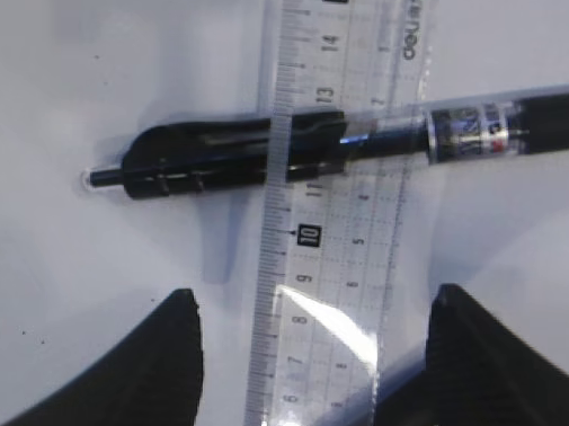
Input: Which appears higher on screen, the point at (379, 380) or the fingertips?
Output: the fingertips
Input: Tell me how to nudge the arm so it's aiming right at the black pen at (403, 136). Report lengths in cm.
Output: 2.0 centimetres to the right, 3.5 centimetres up
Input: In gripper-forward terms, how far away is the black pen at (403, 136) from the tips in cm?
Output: 0.9 centimetres
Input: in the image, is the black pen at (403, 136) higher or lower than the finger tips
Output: higher
